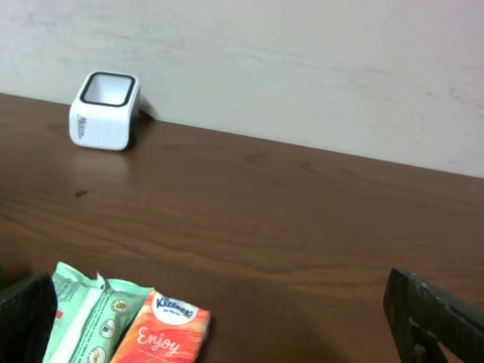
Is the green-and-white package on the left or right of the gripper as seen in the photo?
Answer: Left.
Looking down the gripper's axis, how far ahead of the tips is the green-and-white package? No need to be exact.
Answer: Roughly 4 inches.
